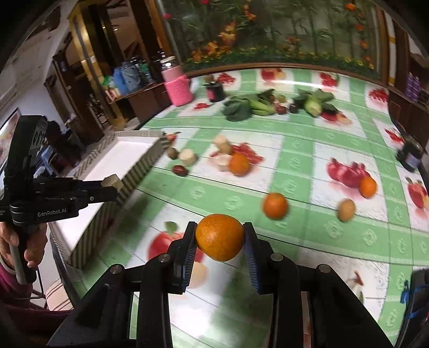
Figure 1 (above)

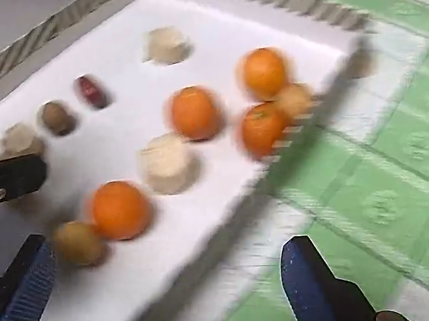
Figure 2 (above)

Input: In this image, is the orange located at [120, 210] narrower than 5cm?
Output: yes
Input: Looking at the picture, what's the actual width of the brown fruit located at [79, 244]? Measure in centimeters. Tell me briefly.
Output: The breadth of the brown fruit located at [79, 244] is about 2.7cm.
